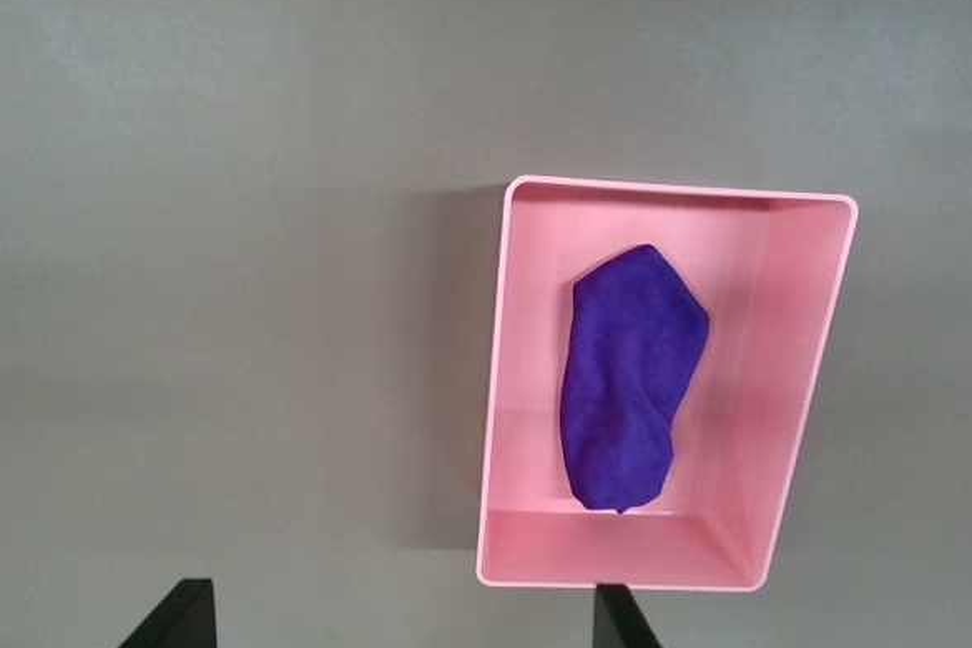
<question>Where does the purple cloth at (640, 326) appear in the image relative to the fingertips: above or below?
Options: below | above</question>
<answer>above</answer>
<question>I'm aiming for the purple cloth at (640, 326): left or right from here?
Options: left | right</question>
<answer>right</answer>
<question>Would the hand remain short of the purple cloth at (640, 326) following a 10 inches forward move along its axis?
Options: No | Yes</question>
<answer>Yes</answer>
